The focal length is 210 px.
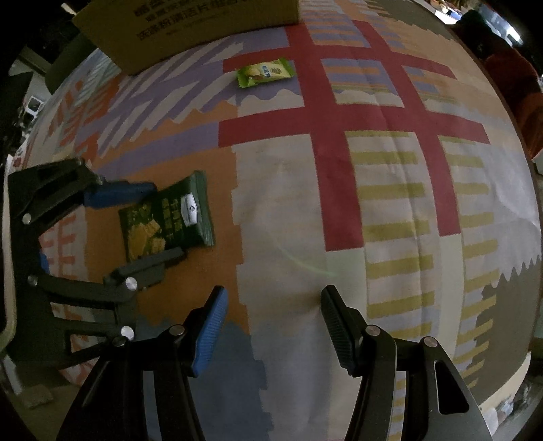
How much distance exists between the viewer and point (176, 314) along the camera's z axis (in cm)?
13.7

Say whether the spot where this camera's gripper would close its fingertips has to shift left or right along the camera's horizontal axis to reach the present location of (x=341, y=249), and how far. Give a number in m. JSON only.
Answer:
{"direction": "right", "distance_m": 0.040}

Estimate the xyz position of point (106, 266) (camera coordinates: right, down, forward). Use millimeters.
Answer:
(-161, 31, 151)

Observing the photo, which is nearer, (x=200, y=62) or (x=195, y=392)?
(x=195, y=392)

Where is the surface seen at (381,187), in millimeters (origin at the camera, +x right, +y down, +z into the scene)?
(71, -31, 125)

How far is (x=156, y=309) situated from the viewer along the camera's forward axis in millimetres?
140

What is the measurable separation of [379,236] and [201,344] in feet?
0.384

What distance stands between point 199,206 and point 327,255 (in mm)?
89

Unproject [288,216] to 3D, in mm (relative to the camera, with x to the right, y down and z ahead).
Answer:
(9, -11, 132)

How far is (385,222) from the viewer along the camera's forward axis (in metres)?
0.123

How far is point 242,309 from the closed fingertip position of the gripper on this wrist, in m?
0.026

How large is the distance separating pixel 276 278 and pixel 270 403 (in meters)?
0.102

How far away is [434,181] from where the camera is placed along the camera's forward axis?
119mm

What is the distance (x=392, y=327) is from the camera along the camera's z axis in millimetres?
116

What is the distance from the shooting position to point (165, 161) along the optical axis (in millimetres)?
149

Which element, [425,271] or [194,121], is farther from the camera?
[194,121]

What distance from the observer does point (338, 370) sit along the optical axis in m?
0.118

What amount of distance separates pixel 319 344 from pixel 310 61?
0.230 meters

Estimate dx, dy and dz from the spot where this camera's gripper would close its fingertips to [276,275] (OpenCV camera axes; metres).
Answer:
(0.000, -0.010, 0.001)

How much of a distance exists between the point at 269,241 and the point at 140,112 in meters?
0.197

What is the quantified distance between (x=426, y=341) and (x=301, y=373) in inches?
3.58

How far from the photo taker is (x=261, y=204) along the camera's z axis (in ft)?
0.442

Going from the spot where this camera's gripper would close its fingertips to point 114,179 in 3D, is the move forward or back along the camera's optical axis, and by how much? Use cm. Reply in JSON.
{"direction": "forward", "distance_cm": 2.8}

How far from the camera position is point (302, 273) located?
128mm
